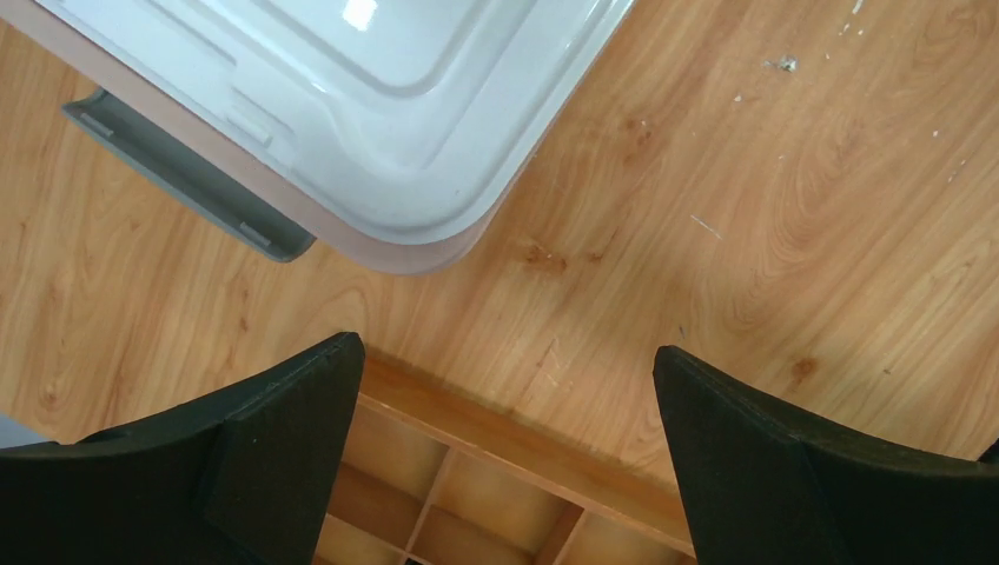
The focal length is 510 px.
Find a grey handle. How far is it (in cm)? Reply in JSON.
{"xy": [147, 147], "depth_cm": 19.2}
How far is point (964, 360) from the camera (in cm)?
28.8
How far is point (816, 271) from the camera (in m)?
0.29
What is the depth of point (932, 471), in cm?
6.2
